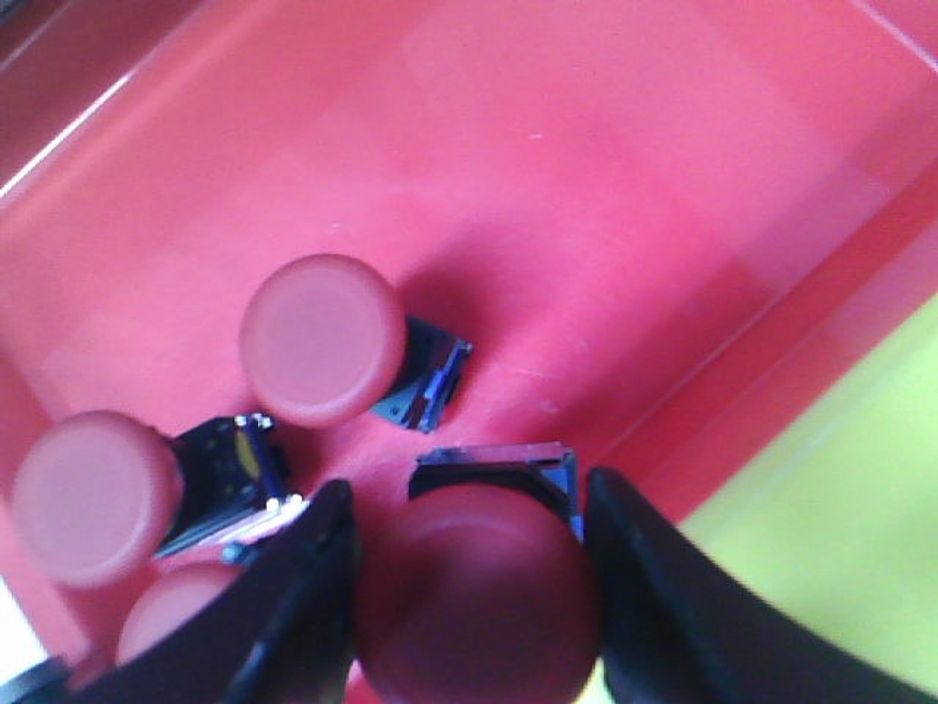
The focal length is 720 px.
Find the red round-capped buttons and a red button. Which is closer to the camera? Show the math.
Red round-capped buttons: at (324, 342), depth ~ 15.6 cm
Red button: at (472, 607), depth ~ 9.8 cm
Comparison: 9.8 < 15.6
Answer: red button
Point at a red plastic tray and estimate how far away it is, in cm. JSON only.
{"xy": [616, 176], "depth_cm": 22.6}
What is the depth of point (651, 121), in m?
0.228
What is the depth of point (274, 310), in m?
0.158
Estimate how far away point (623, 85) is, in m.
0.231
